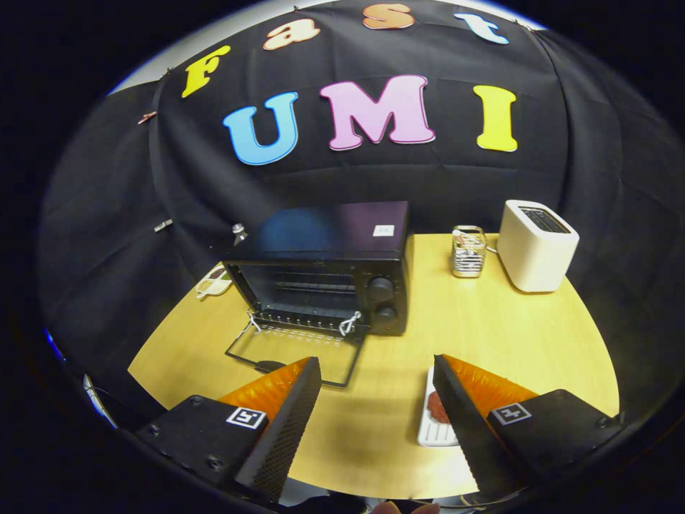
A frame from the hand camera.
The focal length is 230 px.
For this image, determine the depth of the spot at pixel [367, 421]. 25.9 centimeters.
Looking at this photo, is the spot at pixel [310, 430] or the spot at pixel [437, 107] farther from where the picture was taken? The spot at pixel [437, 107].
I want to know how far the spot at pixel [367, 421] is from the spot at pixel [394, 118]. 88.9 centimeters.
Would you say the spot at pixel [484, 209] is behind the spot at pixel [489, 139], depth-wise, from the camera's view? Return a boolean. True
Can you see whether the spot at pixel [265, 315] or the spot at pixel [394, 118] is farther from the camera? The spot at pixel [394, 118].
